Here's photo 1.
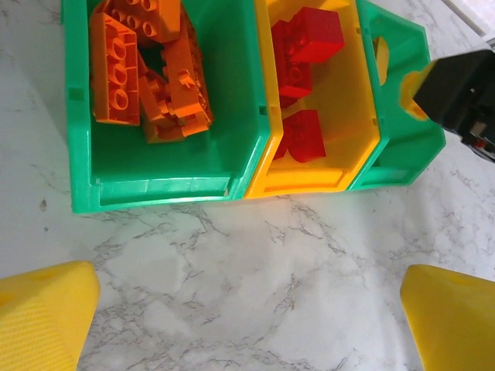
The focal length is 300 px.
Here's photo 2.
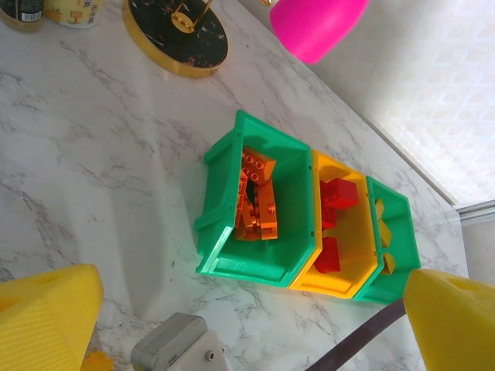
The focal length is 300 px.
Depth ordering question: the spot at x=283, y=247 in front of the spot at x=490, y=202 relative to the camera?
Yes
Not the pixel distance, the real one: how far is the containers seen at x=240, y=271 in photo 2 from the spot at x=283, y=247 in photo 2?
The actual distance between the containers seen at x=240, y=271 in photo 2 and the spot at x=283, y=247 in photo 2 is close to 7.3 cm.
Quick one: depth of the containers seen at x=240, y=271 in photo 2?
The estimated depth of the containers seen at x=240, y=271 in photo 2 from the camera is 32.7 cm.
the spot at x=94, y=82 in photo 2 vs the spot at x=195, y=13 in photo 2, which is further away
Out of the spot at x=94, y=82 in photo 2 and the spot at x=195, y=13 in photo 2, the one further from the camera is the spot at x=195, y=13 in photo 2.
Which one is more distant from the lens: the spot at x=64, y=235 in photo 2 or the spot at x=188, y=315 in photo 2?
As for the spot at x=64, y=235 in photo 2 and the spot at x=188, y=315 in photo 2, the farther away is the spot at x=64, y=235 in photo 2.
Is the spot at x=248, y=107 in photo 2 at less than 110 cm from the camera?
Yes
